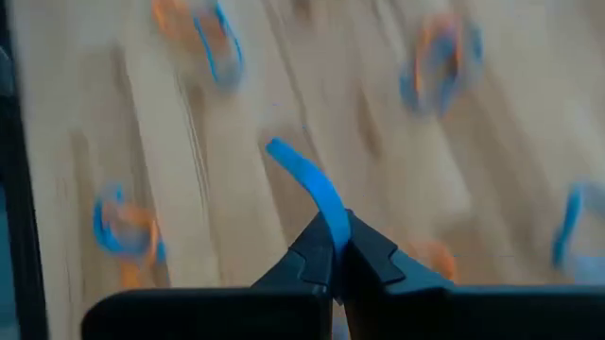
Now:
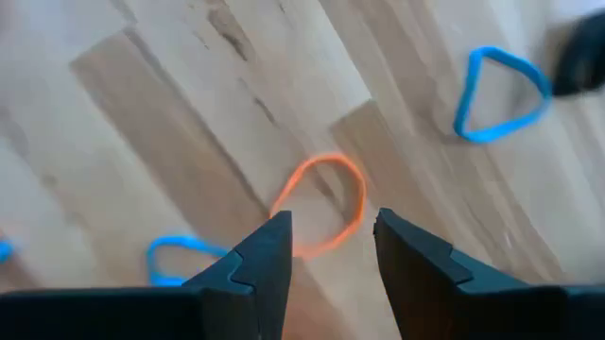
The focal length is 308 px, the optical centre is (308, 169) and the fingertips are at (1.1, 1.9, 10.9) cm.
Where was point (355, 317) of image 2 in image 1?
out of view
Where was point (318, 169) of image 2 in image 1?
[415, 250]
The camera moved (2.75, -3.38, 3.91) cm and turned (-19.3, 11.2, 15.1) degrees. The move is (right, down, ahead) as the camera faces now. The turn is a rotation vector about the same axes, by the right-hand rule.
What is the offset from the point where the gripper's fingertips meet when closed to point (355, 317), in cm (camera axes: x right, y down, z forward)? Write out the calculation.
In image 1: out of view, so can't triangulate
Depth by eye ≈ 20.0 cm
Right of the camera = (x − centre x) × depth ÷ focal length = (355 − 308) × 20.0 ÷ 308 = 3.1 cm
Down from the camera = (y − centre y) × depth ÷ focal length = (317 − 169) × 20.0 ÷ 308 = 9.6 cm
From the fingertips = (right, down, depth) − fingertips = (3.1, 9.6, 20.0) − (1.1, 1.9, 10.9) = (2.0, 7.7, 9.1) cm
If I closed now, would that point be between the fingertips? no
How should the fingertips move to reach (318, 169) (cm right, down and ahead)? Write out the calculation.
In image 1: (415, 250)
Lens distortion: small
Without the rotation = (415, 250) rotated by (19.3, -11.2, -15.1) degrees = (353, 123)
Disparity in y = 123 − 169 = -46 px
Pixels from centre = 123 − 169 = -46 px
Depth = (focal length × move down − pixels from centre × move ahead) ÷ disparity = (308 × (-3.38) − (-46) × 3.91) ÷ (-46) = (-1041.04 − (-179.86)) ÷ (-46) = -861.18 ÷ (-46) = 18.7 cm
Right of the camera = (x − centre x) × depth ÷ focal length = (318 − 308) × 18.7 ÷ 308 = 0.6 cm
Down from the camera = (y − centre y) × depth ÷ focal length = (169 − 169) × 18.7 ÷ 308 = 0.0 cm
From the fingertips = (right, down, depth) − fingertips = (0.6, 0.0, 18.7) − (1.1, 1.9, 10.9) = (-0.5, -1.9, 7.8) cm
If I closed now, would that point be between the fingertips? no
